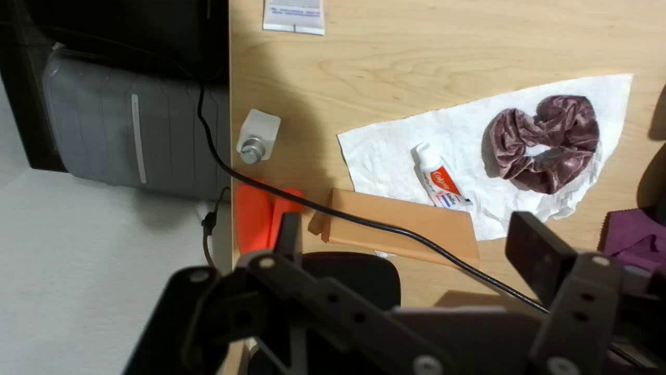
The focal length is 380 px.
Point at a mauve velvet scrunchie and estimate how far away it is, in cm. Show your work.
Pixel: (565, 130)
Edges: (533, 116), (555, 192)
Apparent size = √((555 - 533)² + (192 - 116)²) = 79 px
True size ≈ 8.3 cm
Distance from the camera = focal length × true size / apparent size = 380 × 8.3 / 79 = 39.9 cm
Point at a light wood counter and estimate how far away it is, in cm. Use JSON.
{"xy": [415, 62], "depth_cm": 35.2}
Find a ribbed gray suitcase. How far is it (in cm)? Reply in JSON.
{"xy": [99, 125], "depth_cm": 96.8}
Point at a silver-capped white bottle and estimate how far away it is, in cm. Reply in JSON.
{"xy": [261, 129], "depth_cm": 36.8}
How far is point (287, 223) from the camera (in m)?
0.142
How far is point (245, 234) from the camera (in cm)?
43.2
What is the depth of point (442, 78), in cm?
35.9
